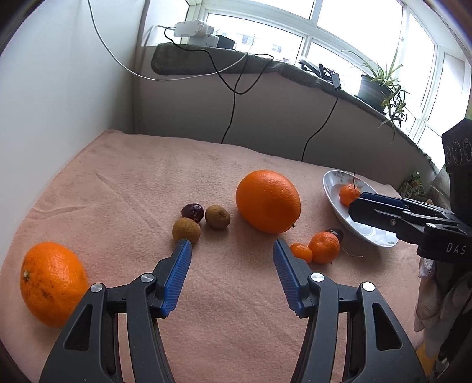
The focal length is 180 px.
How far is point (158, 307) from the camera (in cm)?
6.1
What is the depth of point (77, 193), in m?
0.17
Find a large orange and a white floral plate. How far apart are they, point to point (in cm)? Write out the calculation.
Large orange: at (268, 200), depth: about 17.4 cm
White floral plate: at (335, 178), depth: about 29.6 cm
Gap across the image: about 16.0 cm
Depth gap = 29.6 - 17.4 = 12.2 cm
Total distance = sqrt(gap across the image^2 + depth gap^2) = sqrt(16.0^2 + 12.2^2) = 20.1 cm
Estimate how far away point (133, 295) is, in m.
0.06
